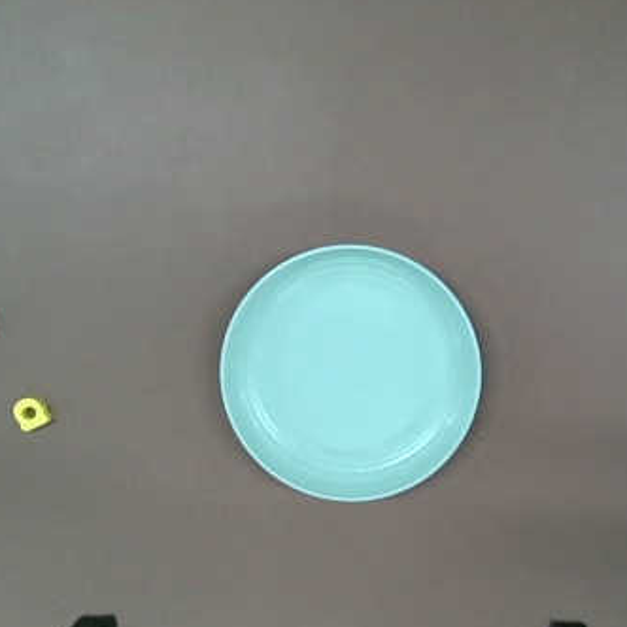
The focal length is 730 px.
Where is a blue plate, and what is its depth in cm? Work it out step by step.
Position in the image: (352, 350)
Endpoints: (221, 373), (480, 373)
Apparent size = 480 − 221 = 259 px
Real size ≈ 19.9 cm
Depth = focal length × real size ÷ apparent size = 730 × 19.9 ÷ 259 = 56.1 cm
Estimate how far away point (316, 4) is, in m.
0.534
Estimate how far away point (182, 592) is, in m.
0.620
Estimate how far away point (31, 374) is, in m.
0.587
